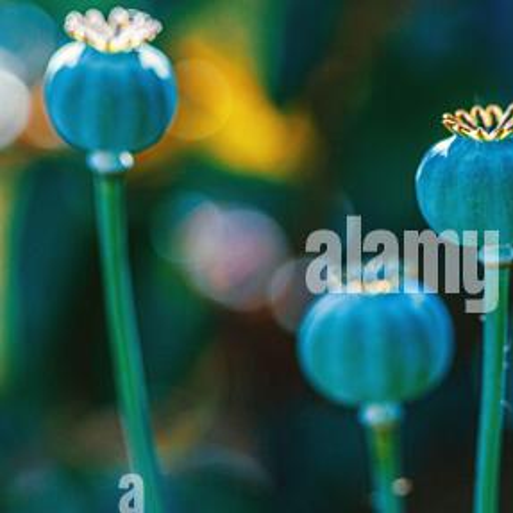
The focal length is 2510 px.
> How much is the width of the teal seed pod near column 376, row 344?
3.9 cm.
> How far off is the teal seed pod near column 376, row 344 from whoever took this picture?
63.4 cm.
